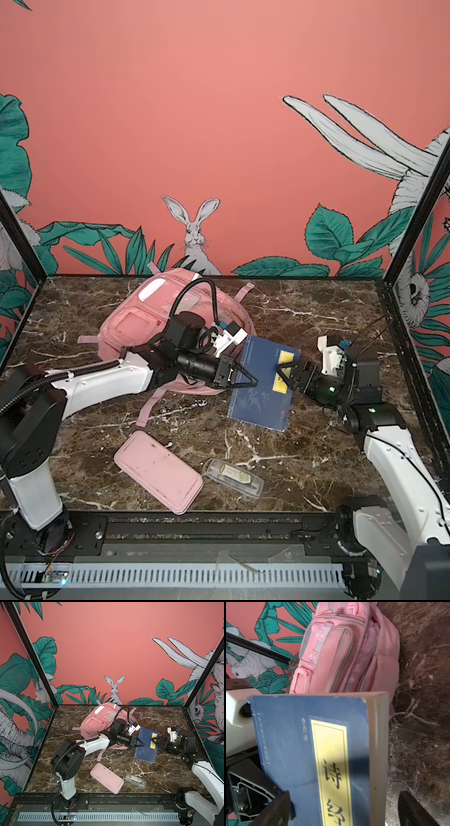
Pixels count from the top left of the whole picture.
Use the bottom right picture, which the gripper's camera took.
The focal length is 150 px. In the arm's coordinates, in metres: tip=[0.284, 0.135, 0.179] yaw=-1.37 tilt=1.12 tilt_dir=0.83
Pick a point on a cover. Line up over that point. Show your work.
Cover: pixel (293, 748)
Spot straight below the gripper: (341, 799)
Offset right in the picture ≈ -0.028 m
Offset up in the picture ≈ 0.030 m
Picture right, in the arm's axes = (cos(yaw), sin(yaw)) = (cos(-1.37), sin(-1.37)) = (0.199, -0.980)
Picture up, in the arm's axes = (-sin(yaw), cos(yaw)) = (0.980, 0.199)
Move = offset right × picture right + offset up × picture up = -0.028 × (0.199, -0.980) + 0.030 × (0.980, 0.199) = (0.024, 0.033) m
Target = tip + move = (0.284, 0.135) + (0.024, 0.033) = (0.308, 0.168) m
Distance to move = √(0.024² + 0.033²) = 0.041 m
Lined up before moving (within 0.02 m)? 0.041 ≥ 0.02, so no
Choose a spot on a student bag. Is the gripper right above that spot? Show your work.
Student bag: pixel (339, 646)
Spot straight below the gripper: (341, 799)
Offset right in the picture ≈ -0.069 m
Offset up in the picture ≈ 0.197 m
Picture right, in the arm's axes = (cos(yaw), sin(yaw)) = (cos(-1.37), sin(-1.37)) = (0.199, -0.980)
Picture up, in the arm's axes = (-sin(yaw), cos(yaw)) = (0.980, 0.199)
Move = offset right × picture right + offset up × picture up = -0.069 × (0.199, -0.980) + 0.197 × (0.980, 0.199) = (0.179, 0.107) m
Target = tip + move = (0.284, 0.135) + (0.179, 0.107) = (0.463, 0.242) m
Distance to move = √(0.179² + 0.107²) = 0.209 m
Lined up (within 0.02 m)? 0.209 ≥ 0.02, so no
